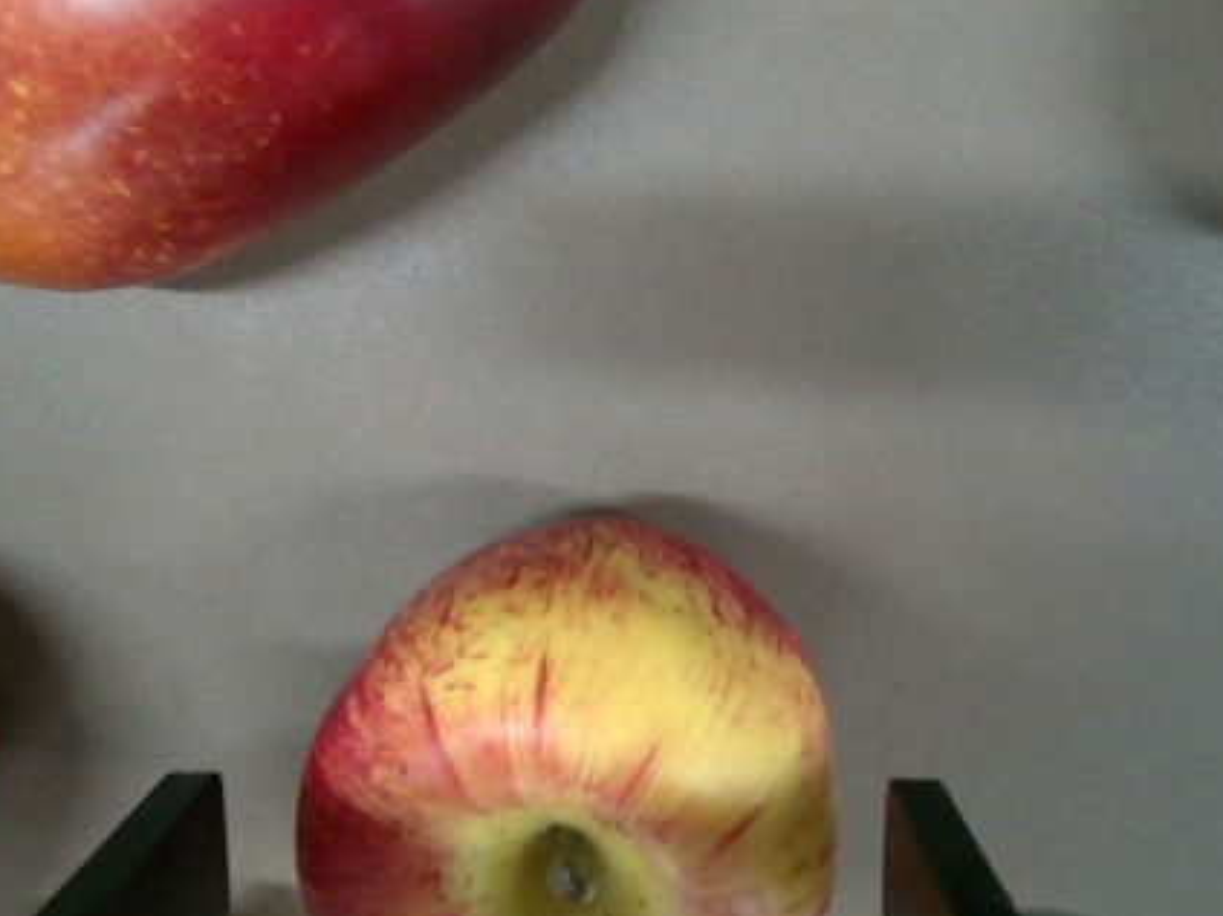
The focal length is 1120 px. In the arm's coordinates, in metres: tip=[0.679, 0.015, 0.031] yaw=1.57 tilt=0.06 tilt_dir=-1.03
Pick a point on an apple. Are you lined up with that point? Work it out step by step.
Apple: at (565, 848)
Spot straight below the gripper: (554, 840)
Offset right in the picture ≈ 0.004 m
Offset up in the picture ≈ 0.010 m
Picture right, in the arm's axes = (cos(yaw), sin(yaw)) = (cos(1.57), sin(1.57)) = (0.001, 1.000)
Picture up, in the arm's axes = (-sin(yaw), cos(yaw)) = (-1.000, 0.001)
Move = offset right × picture right + offset up × picture up = 0.004 × (0.001, 1.000) + 0.010 × (-1.000, 0.001) = (-0.010, 0.004) m
Goal = tip + move = (0.679, 0.015) + (-0.010, 0.004) = (0.669, 0.019) m
Distance to move = √((-0.010)² + 0.004²) = 0.011 m
Lined up (within 0.02 m)? 0.011 < 0.02, so yes
